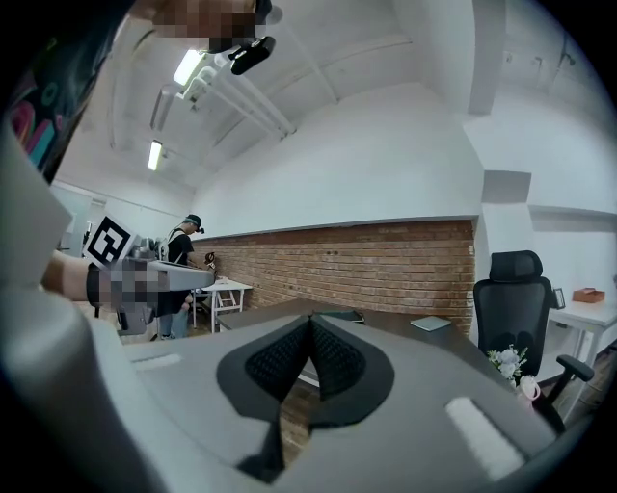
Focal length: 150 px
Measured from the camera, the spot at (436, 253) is 31.8 inches away.
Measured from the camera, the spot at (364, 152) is 42.3 inches away.
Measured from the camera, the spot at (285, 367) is 2.9 inches away.
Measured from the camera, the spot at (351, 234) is 45.9 inches away.
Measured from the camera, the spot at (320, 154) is 52.4 inches away.
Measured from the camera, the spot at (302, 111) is 64.2 inches away.
